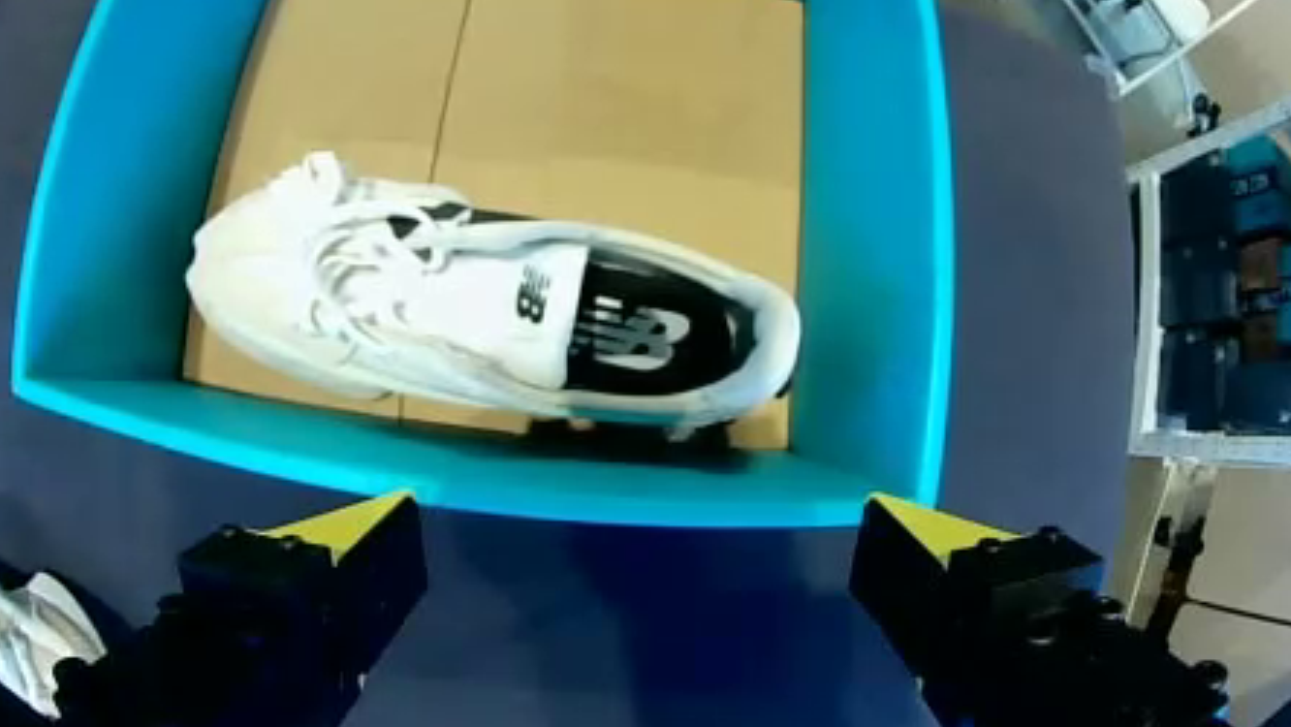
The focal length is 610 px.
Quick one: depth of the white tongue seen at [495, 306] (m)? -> About 0.217 meters.
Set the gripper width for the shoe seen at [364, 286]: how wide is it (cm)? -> About 7.0 centimeters.
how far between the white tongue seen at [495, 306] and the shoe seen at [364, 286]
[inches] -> About 2.3 inches.
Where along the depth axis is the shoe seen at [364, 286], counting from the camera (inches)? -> About 8.9 inches.
